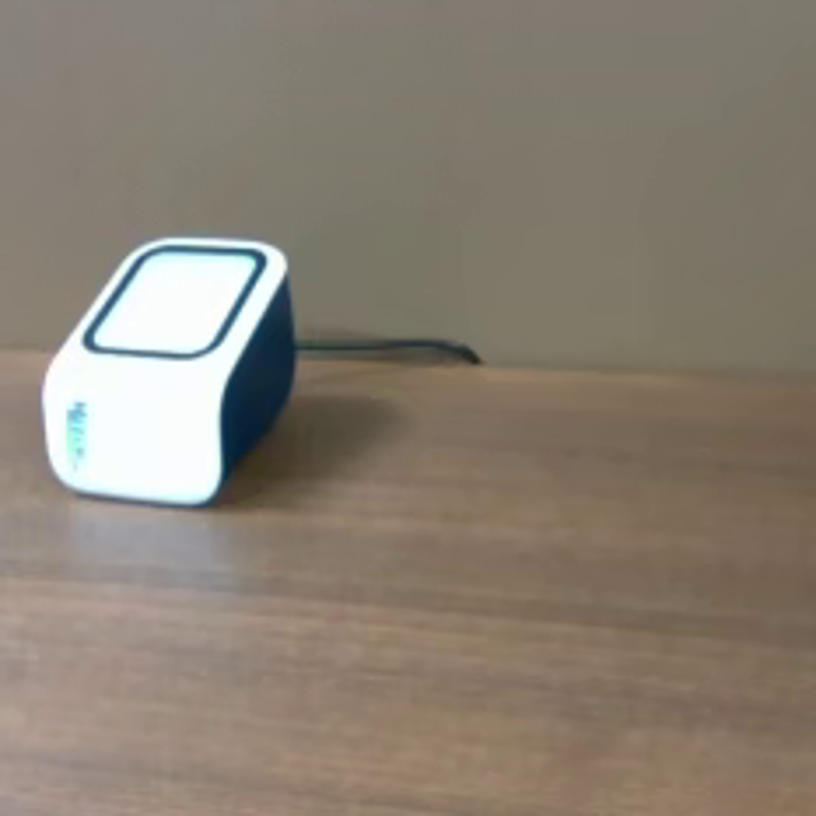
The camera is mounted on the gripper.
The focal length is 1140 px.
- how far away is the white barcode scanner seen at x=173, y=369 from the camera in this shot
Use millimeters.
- 500 mm.
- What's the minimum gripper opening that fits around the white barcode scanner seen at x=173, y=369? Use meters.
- 0.111 m.
